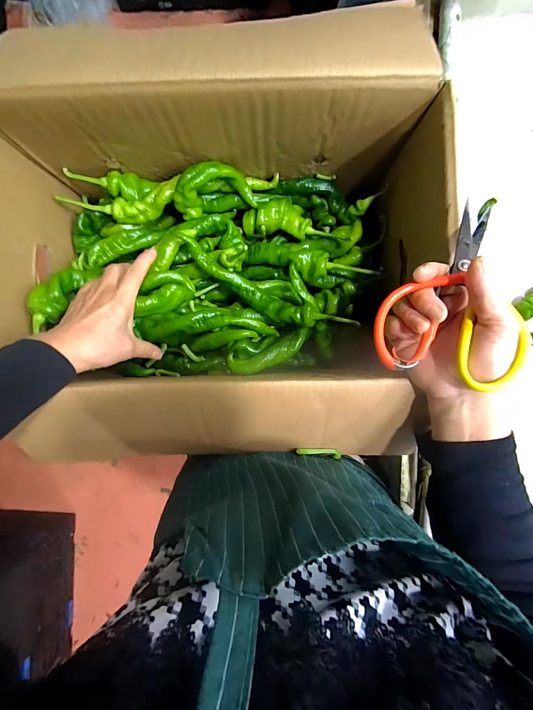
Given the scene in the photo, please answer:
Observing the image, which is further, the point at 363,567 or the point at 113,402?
the point at 113,402

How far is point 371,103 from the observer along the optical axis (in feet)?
1.074

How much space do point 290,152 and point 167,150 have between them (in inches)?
6.39

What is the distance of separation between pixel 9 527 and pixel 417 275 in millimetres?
1978

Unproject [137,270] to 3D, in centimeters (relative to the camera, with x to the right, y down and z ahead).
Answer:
(-14.9, -9.7, 35.4)

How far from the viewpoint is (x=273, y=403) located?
32.0cm

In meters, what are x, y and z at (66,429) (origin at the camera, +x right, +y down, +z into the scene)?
(-0.229, 0.085, 0.353)

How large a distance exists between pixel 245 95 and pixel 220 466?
41.6 cm

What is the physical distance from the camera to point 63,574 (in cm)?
112.9

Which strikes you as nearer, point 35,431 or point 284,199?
point 35,431

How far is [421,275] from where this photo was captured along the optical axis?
0.858 feet

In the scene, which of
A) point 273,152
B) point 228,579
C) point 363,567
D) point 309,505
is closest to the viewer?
point 228,579

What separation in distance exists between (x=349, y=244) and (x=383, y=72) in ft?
0.670

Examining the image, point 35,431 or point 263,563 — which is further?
point 35,431

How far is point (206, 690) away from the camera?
0.387ft

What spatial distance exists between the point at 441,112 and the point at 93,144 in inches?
15.90

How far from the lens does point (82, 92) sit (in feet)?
1.028

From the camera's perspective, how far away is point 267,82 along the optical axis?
0.307 meters

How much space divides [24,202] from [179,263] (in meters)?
0.202

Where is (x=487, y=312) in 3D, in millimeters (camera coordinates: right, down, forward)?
(173, -33, 241)

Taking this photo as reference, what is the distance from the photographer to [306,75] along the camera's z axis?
0.991 ft

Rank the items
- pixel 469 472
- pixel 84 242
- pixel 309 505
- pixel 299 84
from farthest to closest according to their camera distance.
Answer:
pixel 84 242 → pixel 299 84 → pixel 469 472 → pixel 309 505

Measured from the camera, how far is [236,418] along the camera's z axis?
1.128 feet
